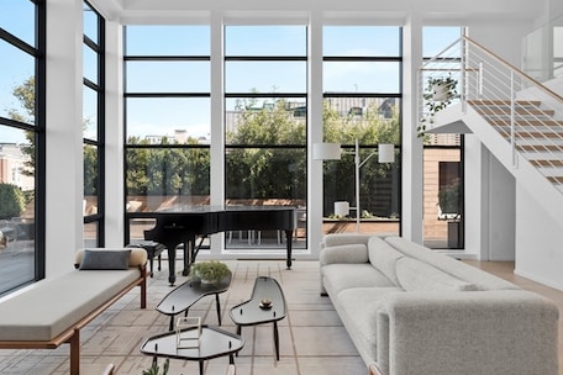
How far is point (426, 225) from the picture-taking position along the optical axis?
8.75m

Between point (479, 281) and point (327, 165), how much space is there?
581 centimetres

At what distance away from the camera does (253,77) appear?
867 cm

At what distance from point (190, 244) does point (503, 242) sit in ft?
19.4

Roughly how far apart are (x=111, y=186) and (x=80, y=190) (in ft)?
6.61

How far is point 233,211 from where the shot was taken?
6512 mm

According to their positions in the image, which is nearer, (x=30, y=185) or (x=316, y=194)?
(x=30, y=185)

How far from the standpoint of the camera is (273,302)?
385cm

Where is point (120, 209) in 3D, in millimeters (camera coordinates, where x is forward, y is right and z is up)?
(8325, -3132, -423)

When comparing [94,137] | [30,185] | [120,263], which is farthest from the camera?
[94,137]

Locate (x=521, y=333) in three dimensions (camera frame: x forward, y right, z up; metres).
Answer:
(2.44, 1.33, -0.81)

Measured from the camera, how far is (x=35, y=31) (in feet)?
19.4

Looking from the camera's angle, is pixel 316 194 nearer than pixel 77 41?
No

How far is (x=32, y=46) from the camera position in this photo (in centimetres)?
581

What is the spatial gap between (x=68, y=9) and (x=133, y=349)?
4870 millimetres

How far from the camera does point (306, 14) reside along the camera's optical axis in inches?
330

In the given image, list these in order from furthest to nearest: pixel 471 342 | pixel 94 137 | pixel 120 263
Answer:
pixel 94 137
pixel 120 263
pixel 471 342

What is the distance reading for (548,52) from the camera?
663 cm

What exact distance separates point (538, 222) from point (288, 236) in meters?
3.80

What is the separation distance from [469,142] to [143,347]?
7.71 meters

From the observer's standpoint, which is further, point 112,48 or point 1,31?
point 112,48

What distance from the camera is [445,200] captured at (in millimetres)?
8809

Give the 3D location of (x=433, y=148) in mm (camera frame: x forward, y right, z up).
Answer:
(8846, 3050, 773)
